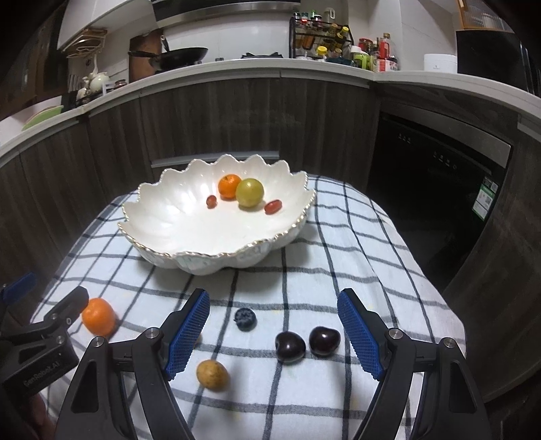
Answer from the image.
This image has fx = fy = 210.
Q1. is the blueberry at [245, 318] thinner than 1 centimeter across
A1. no

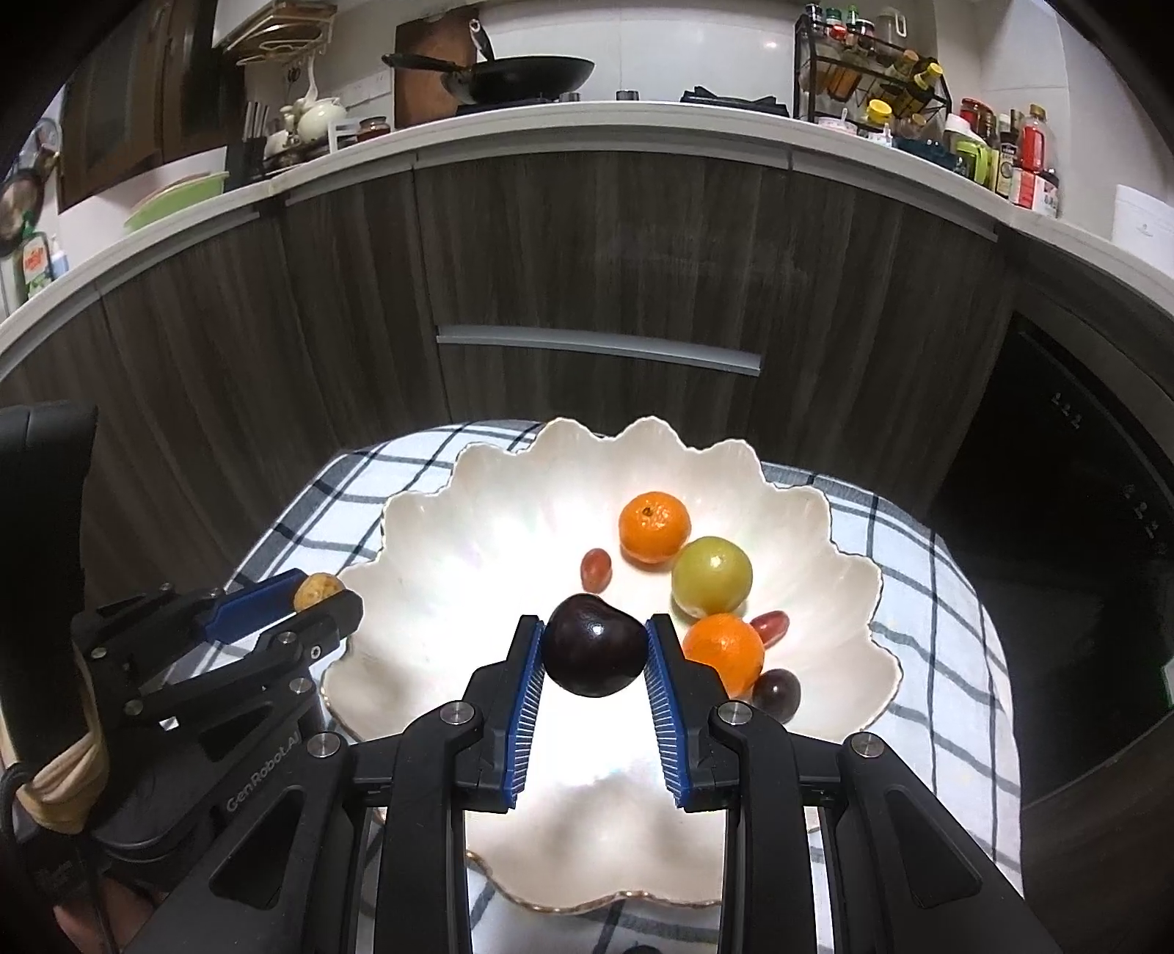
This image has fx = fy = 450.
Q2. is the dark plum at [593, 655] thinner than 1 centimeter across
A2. no

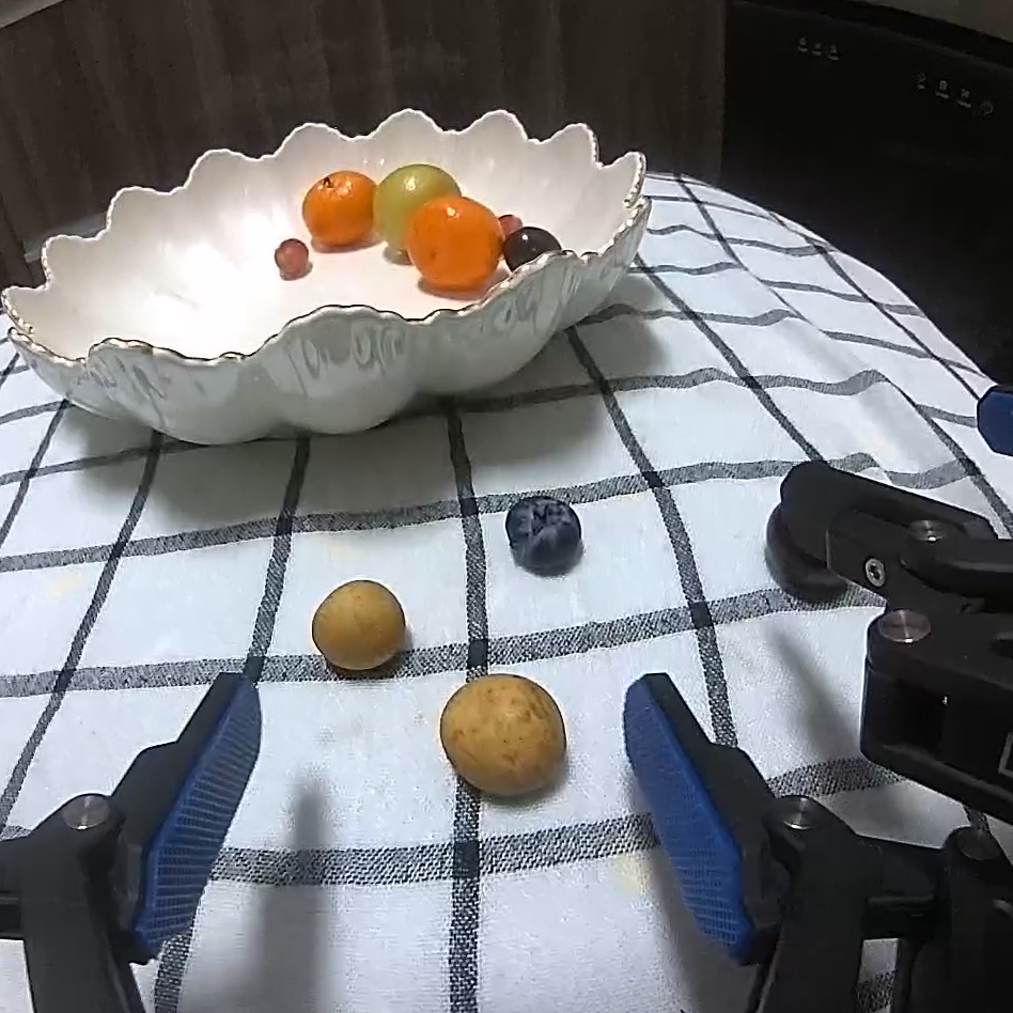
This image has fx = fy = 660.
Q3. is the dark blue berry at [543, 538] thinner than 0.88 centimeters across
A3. no

